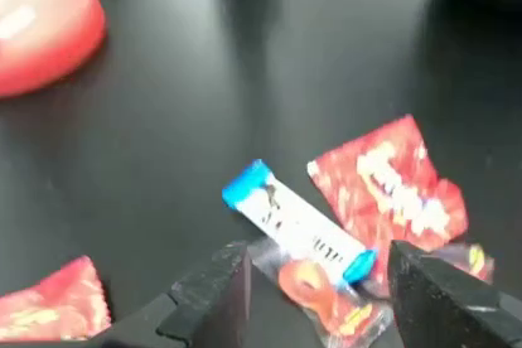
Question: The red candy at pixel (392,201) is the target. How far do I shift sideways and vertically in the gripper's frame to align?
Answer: 5.2 centimetres right, then 3.0 centimetres down.

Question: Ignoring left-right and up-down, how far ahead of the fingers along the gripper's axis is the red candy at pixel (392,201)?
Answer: 11.9 centimetres forward.

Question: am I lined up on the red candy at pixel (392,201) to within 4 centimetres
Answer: no

